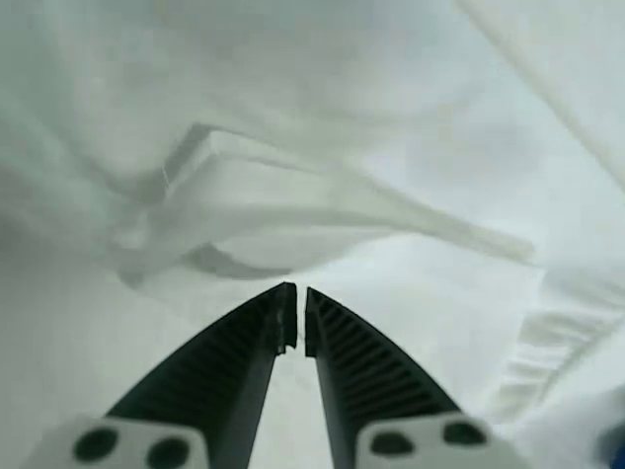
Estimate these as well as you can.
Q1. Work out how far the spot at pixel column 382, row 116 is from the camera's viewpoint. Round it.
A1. 6 inches

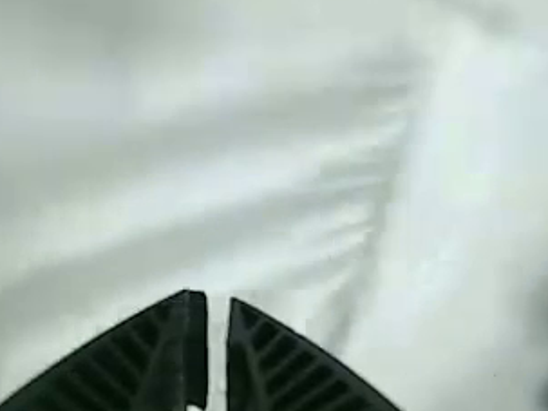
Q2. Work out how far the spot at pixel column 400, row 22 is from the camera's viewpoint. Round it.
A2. 7 inches

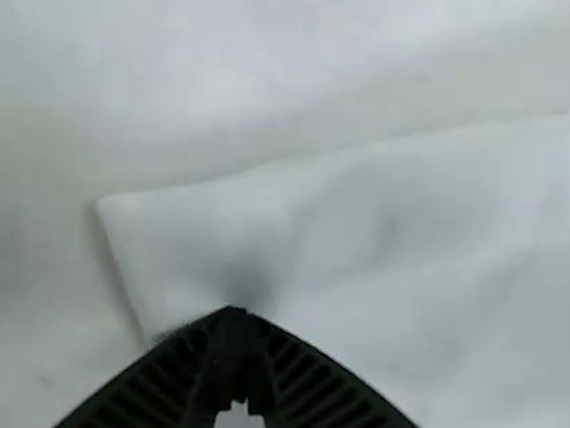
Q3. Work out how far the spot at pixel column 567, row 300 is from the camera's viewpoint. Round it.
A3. 5 inches

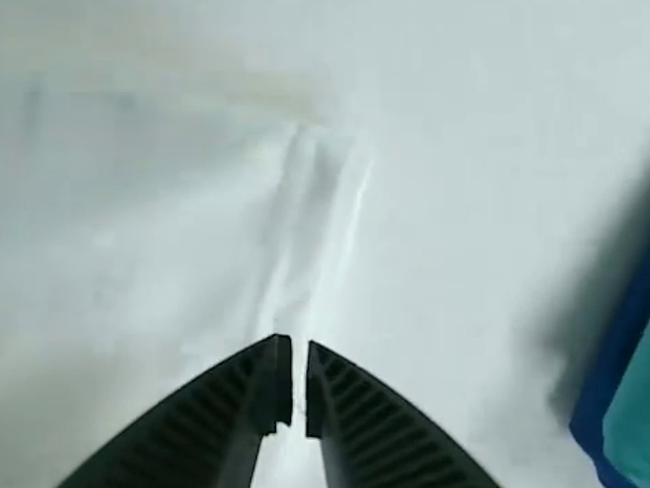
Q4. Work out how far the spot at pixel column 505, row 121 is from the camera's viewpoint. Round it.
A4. 8 inches

